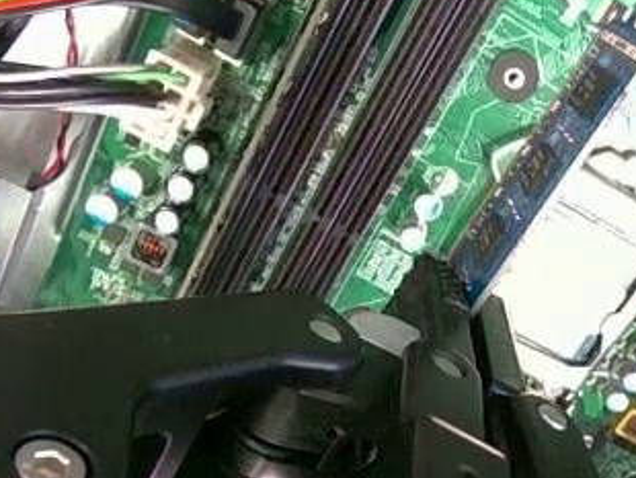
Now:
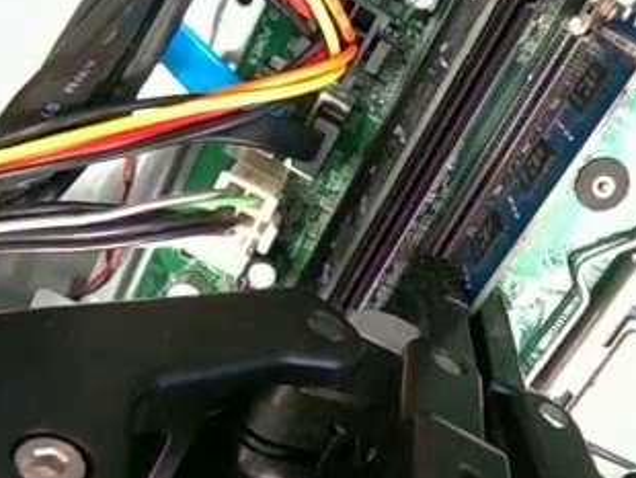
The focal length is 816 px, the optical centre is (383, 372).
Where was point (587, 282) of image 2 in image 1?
[503, 172]
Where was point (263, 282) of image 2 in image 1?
[198, 165]
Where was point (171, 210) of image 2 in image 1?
[101, 78]
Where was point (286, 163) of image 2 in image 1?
[215, 51]
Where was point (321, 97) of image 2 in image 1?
out of view
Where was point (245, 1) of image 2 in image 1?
out of view
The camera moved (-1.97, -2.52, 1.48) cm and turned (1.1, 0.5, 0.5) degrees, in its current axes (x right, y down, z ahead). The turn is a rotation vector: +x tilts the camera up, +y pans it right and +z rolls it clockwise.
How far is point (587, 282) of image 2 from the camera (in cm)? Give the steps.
Same point in image 1: (503, 172)
Lens distortion: small
Corrected for the turn = (503, 172) rotated by (-1.1, -0.5, -0.5) degrees = (494, 188)
Shift in y = 188 − 282 = -94 px
Pixels from centre = 188 − 372 = -184 px
Depth = (focal length × move down − pixels from centre × move ahead) / shift = (816 × (-2.52) − (-184) × 1.48) / (-94) = (-2056.32 − (-272.32)) / (-94) = -1784 / (-94) = 19.0 cm
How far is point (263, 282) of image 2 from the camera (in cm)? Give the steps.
Same point in image 1: (198, 165)
Lens distortion: small
Corrected for the turn = (198, 165) rotated by (-1.1, -0.5, -0.5) degrees = (190, 183)
Shift in y = 183 − 282 = -99 px
Pixels from centre = 183 − 372 = -189 px
Depth = (focal length × move down − pixels from centre × move ahead) / shift = (816 × (-2.52) − (-189) × 1.48) / (-99) = (-2056.32 − (-279.72)) / (-99) = -1776.6 / (-99) = 17.9 cm
